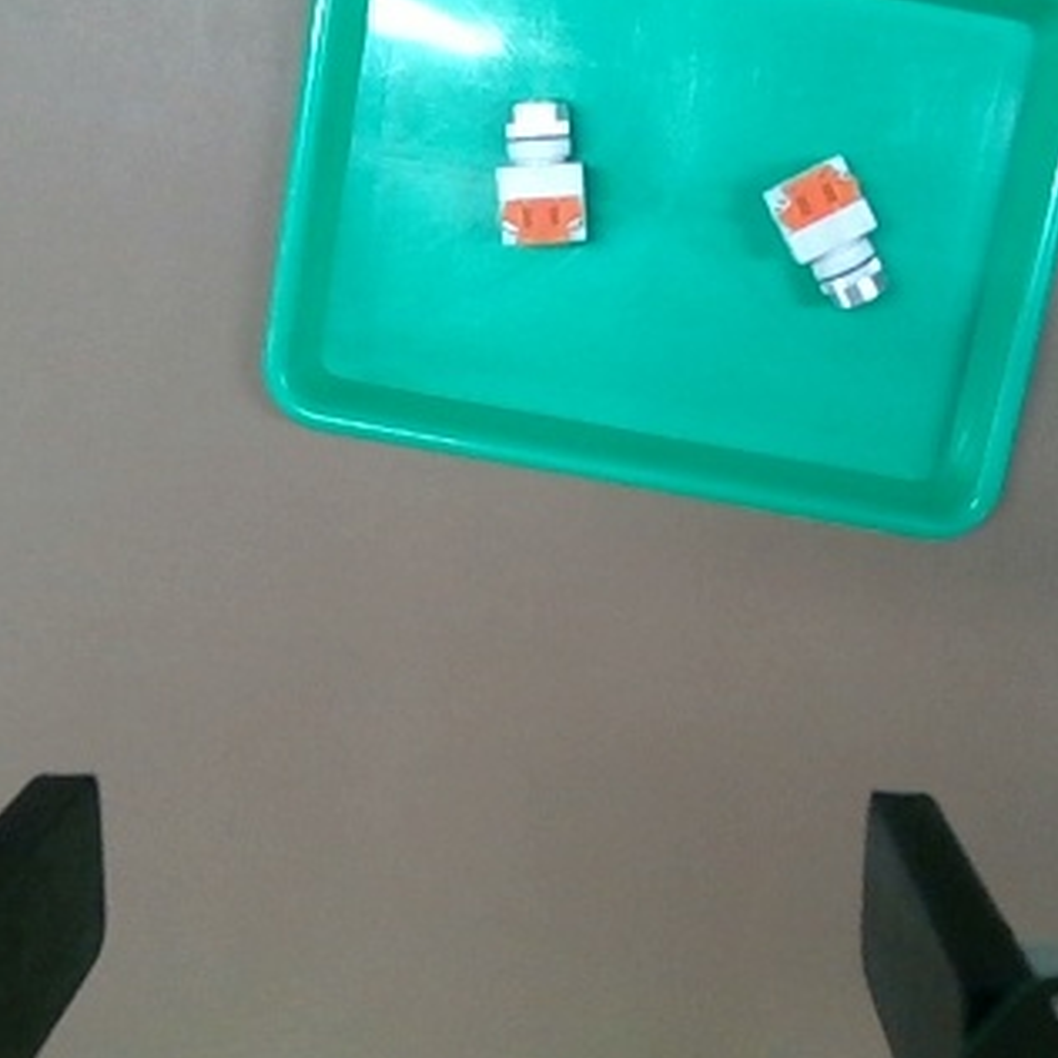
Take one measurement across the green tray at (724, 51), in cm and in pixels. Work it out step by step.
True size ≈ 33.3 cm
Edge pixels: (299, 132), (1051, 263)
Size in pixels = √((1051 − 299)² + (263 − 132)²) = 763 px
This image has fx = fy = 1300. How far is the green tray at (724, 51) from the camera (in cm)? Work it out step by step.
Depth = focal length × true size / size in pixels = 1300 × 33.3 / 763 = 56.7 cm
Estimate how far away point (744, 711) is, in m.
0.631
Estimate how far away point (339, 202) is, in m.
0.589
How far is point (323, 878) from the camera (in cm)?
65.4
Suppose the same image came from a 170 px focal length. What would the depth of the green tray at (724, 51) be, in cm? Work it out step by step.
Depth = focal length × true size / size in pixels = 170 × 33.3 / 763 = 7.4 cm
